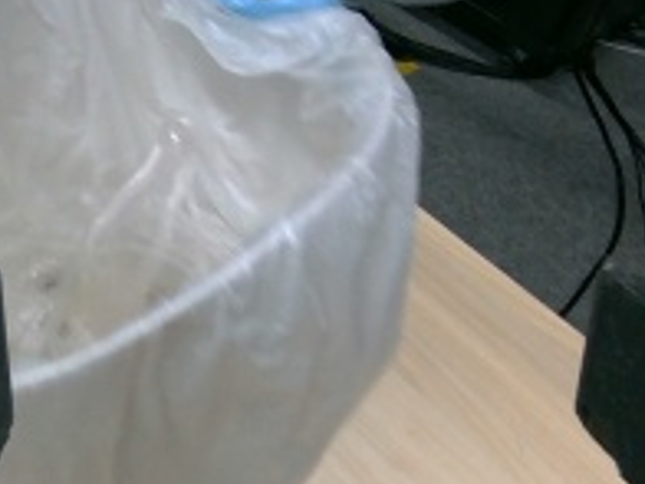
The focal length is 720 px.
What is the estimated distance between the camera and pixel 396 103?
0.22 m

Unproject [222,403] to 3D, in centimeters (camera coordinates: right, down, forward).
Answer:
(-2.7, 4.3, 18.8)

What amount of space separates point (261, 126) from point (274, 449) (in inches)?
5.04

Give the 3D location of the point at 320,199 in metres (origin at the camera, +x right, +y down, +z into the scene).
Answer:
(-0.001, -0.011, 0.191)

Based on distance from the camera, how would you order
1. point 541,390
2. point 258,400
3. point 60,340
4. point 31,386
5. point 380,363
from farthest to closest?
point 541,390 > point 60,340 > point 380,363 > point 258,400 > point 31,386

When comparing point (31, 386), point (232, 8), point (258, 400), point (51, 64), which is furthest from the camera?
point (51, 64)

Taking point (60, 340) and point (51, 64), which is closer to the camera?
point (51, 64)

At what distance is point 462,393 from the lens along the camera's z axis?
44.5cm

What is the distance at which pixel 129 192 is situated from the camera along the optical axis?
343 mm

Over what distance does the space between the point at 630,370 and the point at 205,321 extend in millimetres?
103

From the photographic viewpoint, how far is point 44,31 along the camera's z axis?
292mm

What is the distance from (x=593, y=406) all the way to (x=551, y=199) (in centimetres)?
144.8

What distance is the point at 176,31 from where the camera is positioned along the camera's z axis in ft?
0.89

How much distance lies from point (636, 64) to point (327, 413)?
184.9 centimetres

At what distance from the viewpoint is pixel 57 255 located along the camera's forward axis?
359mm

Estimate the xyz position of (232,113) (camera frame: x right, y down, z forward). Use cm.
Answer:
(-3.8, -5.2, 29.2)

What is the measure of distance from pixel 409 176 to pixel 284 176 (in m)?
0.08

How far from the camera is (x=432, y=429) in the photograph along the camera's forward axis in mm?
425

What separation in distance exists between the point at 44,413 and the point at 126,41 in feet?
0.65

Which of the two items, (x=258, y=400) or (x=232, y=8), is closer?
(x=258, y=400)

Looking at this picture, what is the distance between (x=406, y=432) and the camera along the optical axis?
0.42 meters

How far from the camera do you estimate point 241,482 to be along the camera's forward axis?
21.5 cm
